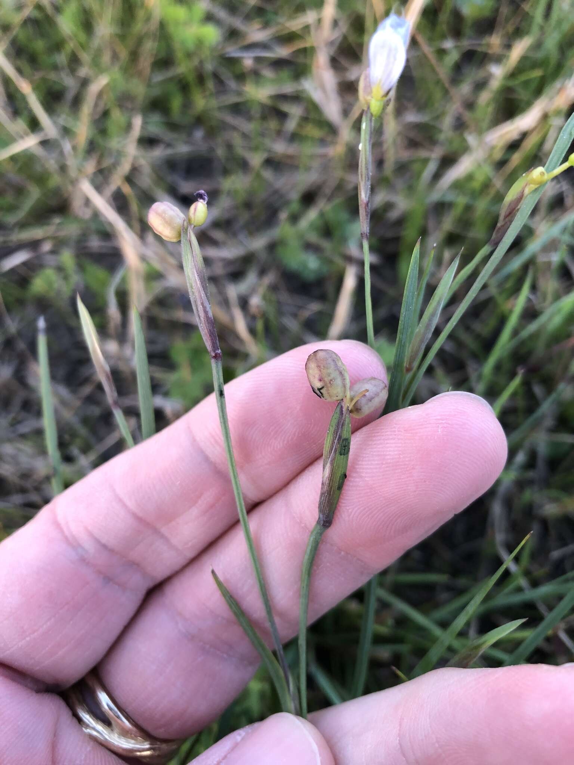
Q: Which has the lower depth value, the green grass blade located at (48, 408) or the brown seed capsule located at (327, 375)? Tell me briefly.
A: I'd say the brown seed capsule.
